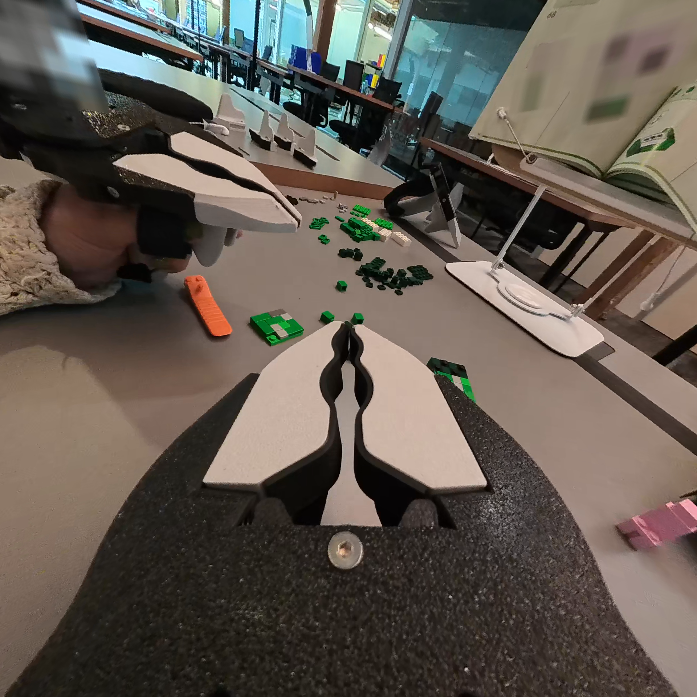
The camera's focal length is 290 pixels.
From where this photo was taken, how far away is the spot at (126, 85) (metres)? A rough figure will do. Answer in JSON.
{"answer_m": 0.46}
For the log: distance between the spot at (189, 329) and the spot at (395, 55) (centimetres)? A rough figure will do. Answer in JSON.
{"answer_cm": 640}
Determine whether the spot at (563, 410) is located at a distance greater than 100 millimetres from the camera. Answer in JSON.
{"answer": true}
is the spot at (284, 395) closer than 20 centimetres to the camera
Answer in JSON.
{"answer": true}
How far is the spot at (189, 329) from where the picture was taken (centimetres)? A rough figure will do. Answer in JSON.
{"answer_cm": 22}
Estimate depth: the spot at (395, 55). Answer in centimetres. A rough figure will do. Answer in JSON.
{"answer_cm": 459}
